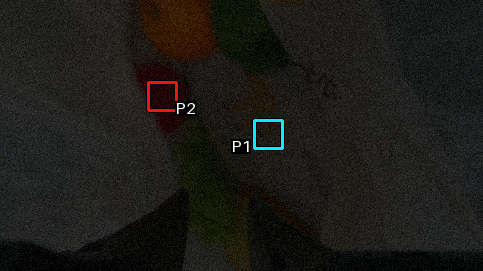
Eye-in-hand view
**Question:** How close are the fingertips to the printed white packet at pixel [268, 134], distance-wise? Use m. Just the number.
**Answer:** 0.137

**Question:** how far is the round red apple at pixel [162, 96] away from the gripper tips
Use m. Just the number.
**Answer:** 0.161

